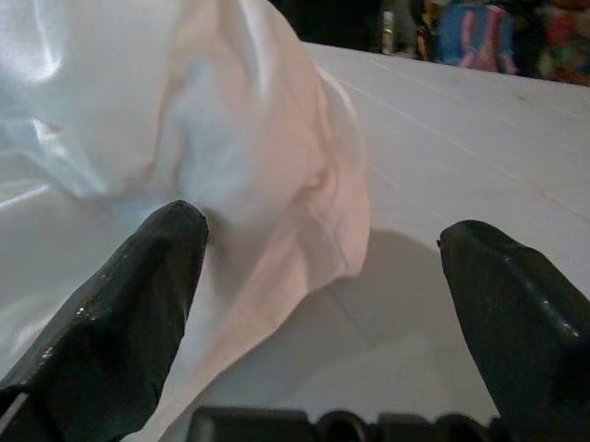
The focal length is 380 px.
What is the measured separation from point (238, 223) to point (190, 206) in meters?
0.014

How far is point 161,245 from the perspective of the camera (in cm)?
7.3

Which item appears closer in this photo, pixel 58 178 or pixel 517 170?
pixel 58 178

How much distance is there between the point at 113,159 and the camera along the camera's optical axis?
96 mm

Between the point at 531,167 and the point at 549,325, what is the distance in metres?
0.341

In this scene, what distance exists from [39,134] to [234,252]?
5.8 cm

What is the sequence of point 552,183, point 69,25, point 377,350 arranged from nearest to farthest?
point 69,25
point 377,350
point 552,183

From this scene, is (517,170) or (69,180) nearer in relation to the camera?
(69,180)

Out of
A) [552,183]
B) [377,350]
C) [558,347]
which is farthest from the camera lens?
[552,183]

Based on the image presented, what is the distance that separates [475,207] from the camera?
0.285 m

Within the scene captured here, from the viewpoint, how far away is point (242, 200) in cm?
9.5

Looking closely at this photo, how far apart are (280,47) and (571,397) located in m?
0.097

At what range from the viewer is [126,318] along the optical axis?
61mm

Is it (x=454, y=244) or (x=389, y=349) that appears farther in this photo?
(x=389, y=349)

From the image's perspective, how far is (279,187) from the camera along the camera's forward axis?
0.098 m

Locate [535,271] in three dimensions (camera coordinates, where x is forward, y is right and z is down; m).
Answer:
(0.071, 0.045, 0.009)

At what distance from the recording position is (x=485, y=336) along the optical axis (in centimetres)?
8.0

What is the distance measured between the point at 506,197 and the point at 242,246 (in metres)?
0.273

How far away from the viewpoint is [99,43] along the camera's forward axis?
0.089 metres

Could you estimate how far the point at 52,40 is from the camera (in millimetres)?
87

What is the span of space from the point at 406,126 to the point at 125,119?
0.354 meters

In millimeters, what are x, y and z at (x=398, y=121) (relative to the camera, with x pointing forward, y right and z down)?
(410, 112, -109)

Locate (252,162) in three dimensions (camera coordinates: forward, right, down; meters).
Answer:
(0.093, -0.011, -0.015)
